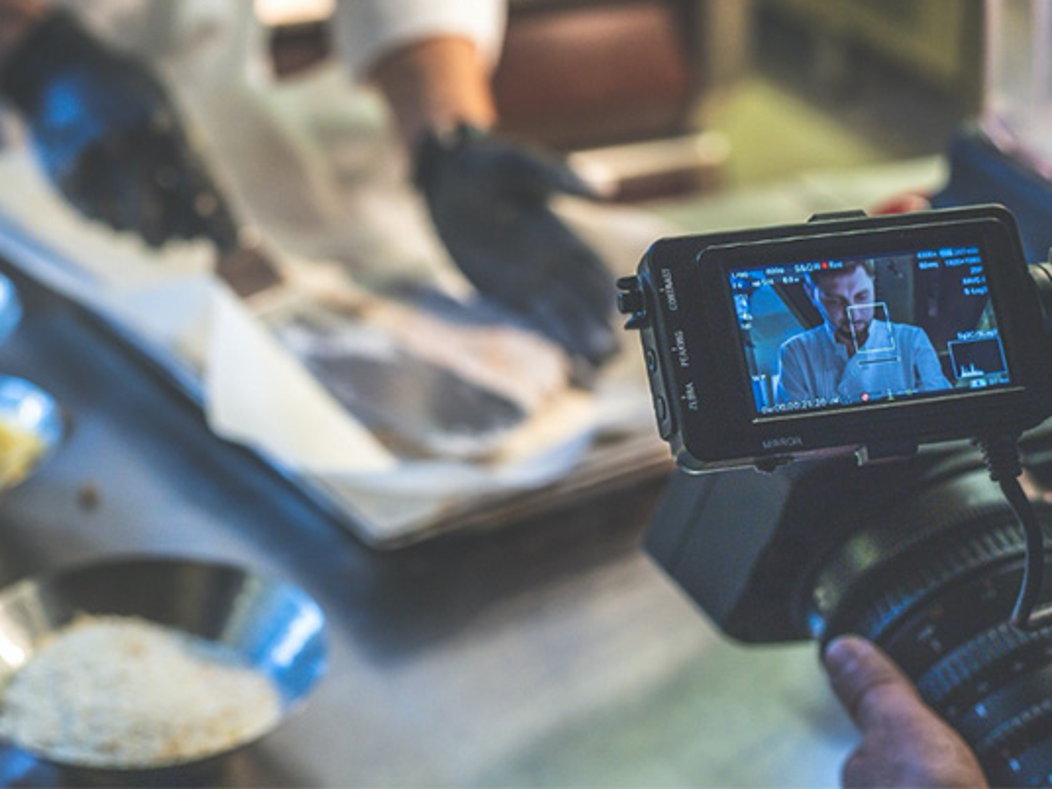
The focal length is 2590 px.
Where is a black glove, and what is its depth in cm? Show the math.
Location: (519, 236)
Edges: (434, 132), (611, 354)
Size in the image = sqrt((611 - 434)**2 + (354 - 132)**2) = 284 px
Physical size ~ 18.6 cm
Depth = focal length * physical size / size in the image = 2590 * 18.6 / 284 = 169.6 cm
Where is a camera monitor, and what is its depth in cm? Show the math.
Location: (841, 336)
Edges: (644, 348), (1041, 320)
Size in the image = sqrt((1041 - 644)**2 + (348 - 320)**2) = 398 px
Physical size ~ 15.4 cm
Depth = focal length * physical size / size in the image = 2590 * 15.4 / 398 = 100.2 cm
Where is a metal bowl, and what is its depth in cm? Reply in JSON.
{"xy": [161, 601], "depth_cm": 138.0}
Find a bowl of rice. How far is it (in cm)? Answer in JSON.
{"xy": [138, 664], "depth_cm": 133.7}
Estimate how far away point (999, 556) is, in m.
1.12
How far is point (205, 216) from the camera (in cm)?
166.3
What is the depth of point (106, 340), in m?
1.68
